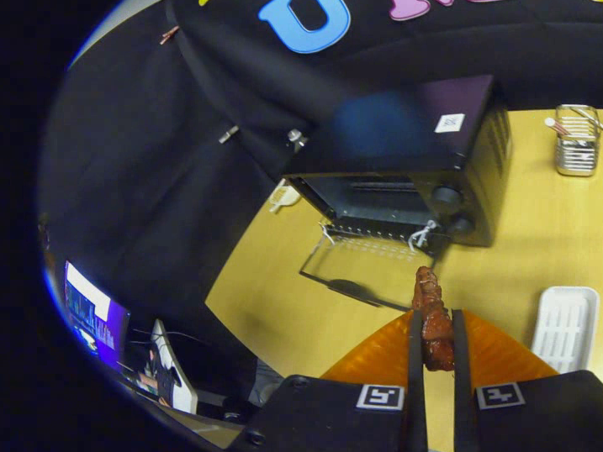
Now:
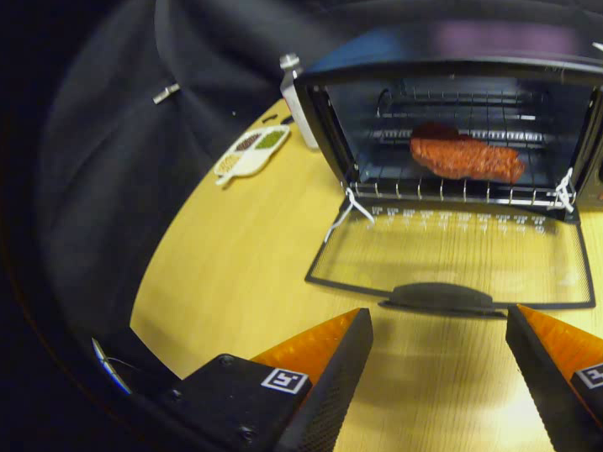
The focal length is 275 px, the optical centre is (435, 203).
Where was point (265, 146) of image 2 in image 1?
hidden
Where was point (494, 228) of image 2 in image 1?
[400, 253]
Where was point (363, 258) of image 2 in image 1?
[336, 264]
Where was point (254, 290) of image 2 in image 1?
[285, 278]
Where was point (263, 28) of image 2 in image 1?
[286, 82]
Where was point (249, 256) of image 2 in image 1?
[285, 259]
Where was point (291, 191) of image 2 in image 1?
[311, 219]
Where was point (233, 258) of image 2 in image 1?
[277, 260]
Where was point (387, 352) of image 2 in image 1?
[333, 316]
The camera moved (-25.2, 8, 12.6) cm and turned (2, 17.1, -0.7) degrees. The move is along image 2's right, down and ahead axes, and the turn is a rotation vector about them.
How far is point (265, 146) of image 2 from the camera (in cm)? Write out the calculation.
Match in image 1: hidden, so can't triangulate
Estimated depth ≈ 45.6 cm
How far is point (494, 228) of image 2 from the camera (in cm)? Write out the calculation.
Match in image 1: (400, 253)
Lens distortion: too large to triangulate
Estimated depth ≈ 28.6 cm
